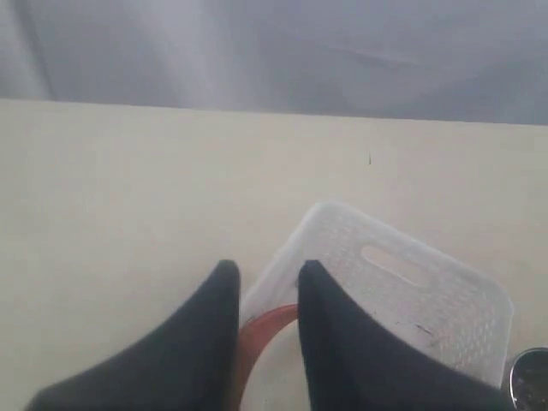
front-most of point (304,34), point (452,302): Point (452,302)
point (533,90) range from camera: 832 millimeters
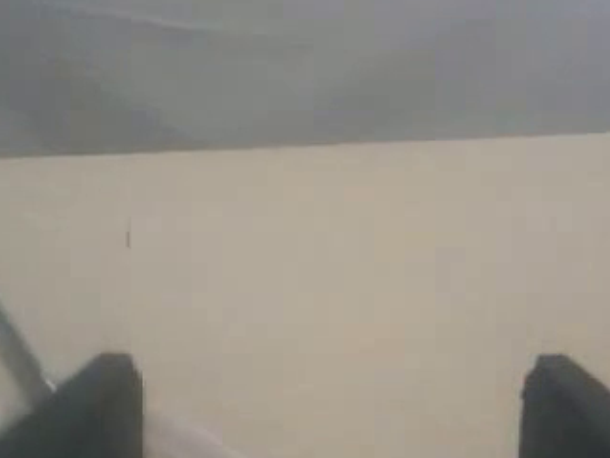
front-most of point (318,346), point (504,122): Point (318,346)
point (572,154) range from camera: 659 millimeters
